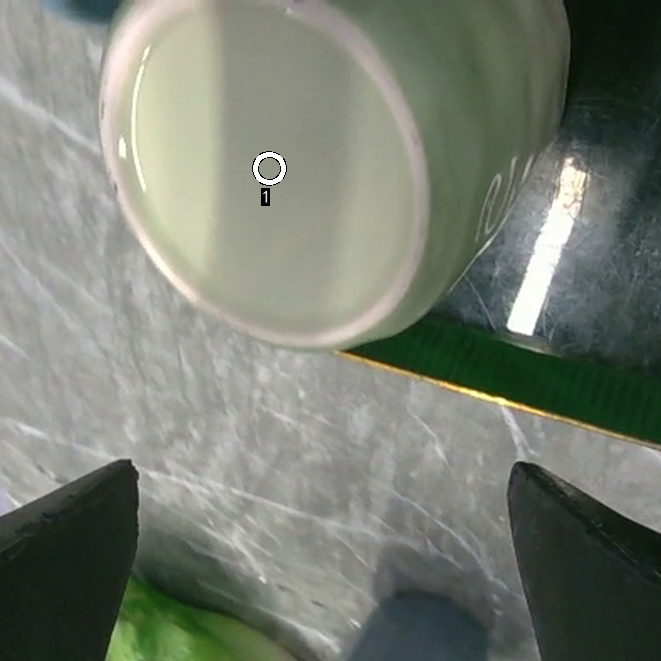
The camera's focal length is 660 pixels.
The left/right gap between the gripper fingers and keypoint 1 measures 0.009 m left.
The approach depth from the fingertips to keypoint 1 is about 0.026 m.
